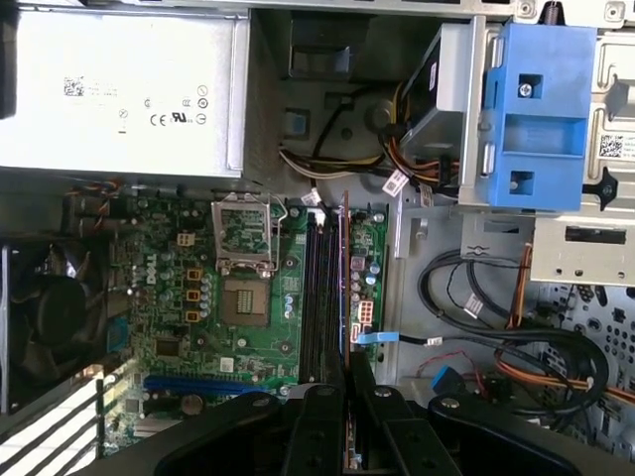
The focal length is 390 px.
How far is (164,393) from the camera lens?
34.8cm

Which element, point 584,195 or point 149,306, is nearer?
point 584,195

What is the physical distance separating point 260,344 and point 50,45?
10.01 inches

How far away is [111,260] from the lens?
1.118 ft

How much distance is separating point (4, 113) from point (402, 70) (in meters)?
0.244

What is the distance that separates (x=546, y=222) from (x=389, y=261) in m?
0.166

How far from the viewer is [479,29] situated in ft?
0.579

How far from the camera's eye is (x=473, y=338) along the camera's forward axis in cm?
33.3

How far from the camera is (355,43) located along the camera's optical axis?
0.187 m

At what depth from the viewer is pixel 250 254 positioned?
0.333 meters

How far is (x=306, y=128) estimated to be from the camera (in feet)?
1.109

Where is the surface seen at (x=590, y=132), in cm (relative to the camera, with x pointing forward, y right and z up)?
(18.3, 12.9, 5.2)

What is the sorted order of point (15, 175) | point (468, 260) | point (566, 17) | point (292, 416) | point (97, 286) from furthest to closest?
point (468, 260)
point (97, 286)
point (15, 175)
point (566, 17)
point (292, 416)

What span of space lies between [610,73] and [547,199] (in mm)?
69

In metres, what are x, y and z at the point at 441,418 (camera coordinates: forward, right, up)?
(0.101, 0.032, -0.046)

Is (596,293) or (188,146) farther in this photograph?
(596,293)

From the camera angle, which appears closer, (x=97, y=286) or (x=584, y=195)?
(x=584, y=195)

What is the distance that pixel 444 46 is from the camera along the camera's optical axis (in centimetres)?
18.3

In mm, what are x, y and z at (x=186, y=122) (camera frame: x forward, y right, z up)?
(191, -65, 59)

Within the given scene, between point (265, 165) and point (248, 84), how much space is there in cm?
6.6

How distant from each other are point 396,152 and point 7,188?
24.9 centimetres

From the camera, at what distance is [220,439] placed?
9.1cm

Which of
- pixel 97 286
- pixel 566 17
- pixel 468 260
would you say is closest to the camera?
pixel 566 17
